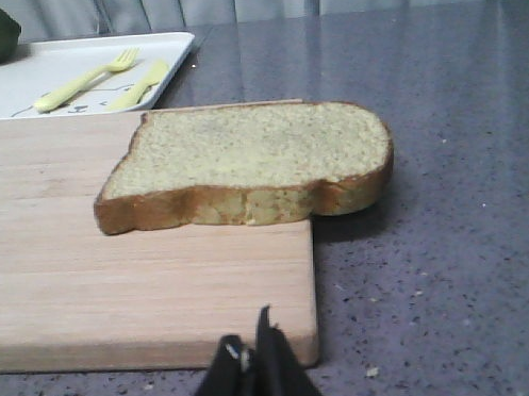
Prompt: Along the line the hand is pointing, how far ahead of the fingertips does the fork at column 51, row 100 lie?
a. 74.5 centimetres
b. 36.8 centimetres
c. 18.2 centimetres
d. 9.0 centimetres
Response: b.

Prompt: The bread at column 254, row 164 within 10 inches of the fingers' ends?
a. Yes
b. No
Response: a.

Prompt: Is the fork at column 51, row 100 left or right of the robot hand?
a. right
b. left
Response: b.

